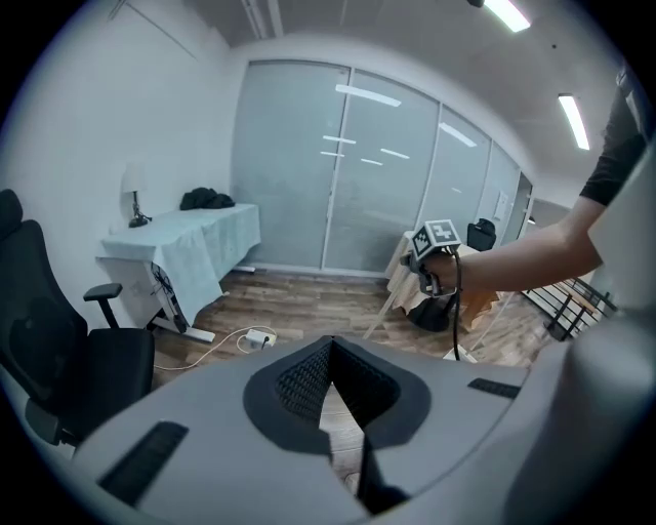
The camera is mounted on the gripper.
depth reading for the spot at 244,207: 1.27 m.
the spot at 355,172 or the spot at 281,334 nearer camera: The spot at 281,334.
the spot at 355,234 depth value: 1.75 m.
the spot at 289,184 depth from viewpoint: 1.43 m.
